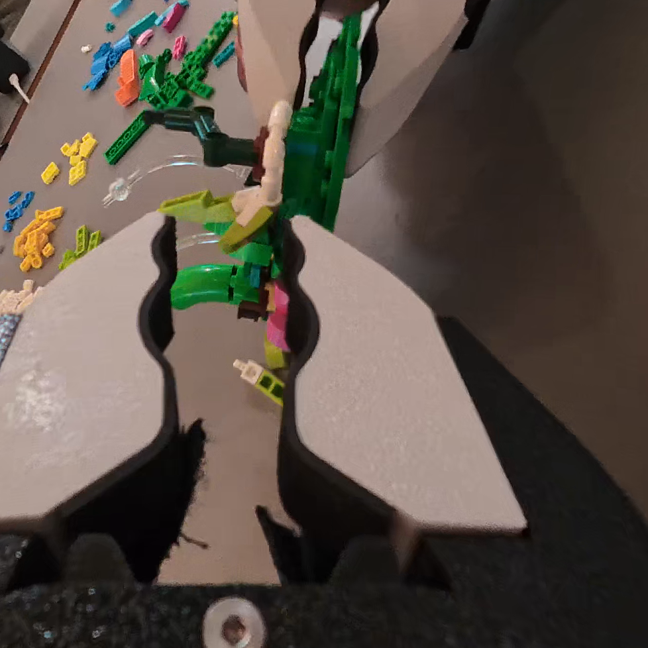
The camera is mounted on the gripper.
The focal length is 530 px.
### Identify whichever of the surface at (x=368, y=82) and the surface at (x=619, y=345) lies farther from the camera. Tell me briefly.
The surface at (x=619, y=345) is further.

### Report the point-to-point distance between the surface at (x=47, y=644) and the surface at (x=590, y=457). Tell me briefly.
Roughly 0.068 metres in a straight line.

### Which of the surface at (x=340, y=88) and the surface at (x=47, y=644) is the camera farther from? Tell me briefly.
The surface at (x=340, y=88) is more distant.

### If I drew a straight line from the surface at (x=619, y=345) to the surface at (x=442, y=496), how long would it be? Tell me briefly.
Straight line: 0.127 metres.

### Find the distance between the surface at (x=340, y=88) and the surface at (x=368, y=82). Tell me briefly.
It's about 0.016 metres.

### Checking: how far is the surface at (x=482, y=486) from my camera right now? Tell me briefly.
Depth: 0.074 metres.

### Please tell me the depth of the surface at (x=442, y=496) as seen from the camera. Tell me briefly.
About 0.072 metres from the camera.

